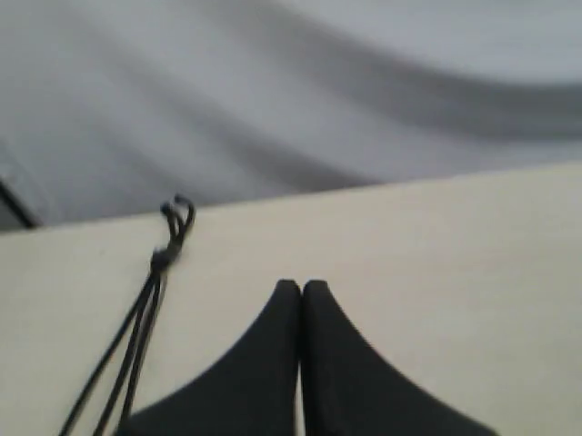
Question: If I'm looking through this camera, how far away is point (136, 132) (cm)? Digits only.
Answer: 71.0

Question: At what distance from the camera does point (175, 51) appear (cm)? Digits only.
Answer: 62.6

Question: What depth would a depth sensor at the camera report for point (170, 64) (cm)? Digits only.
Answer: 63.8

Question: What is the depth value of point (95, 242) (cm)? Digits only.
Answer: 65.0

Question: Point (220, 53) is how far from the camera (cm)? Digits only.
Answer: 62.6

Question: How much distance separates the camera from point (107, 192) (cm)? Digits only.
Answer: 79.1

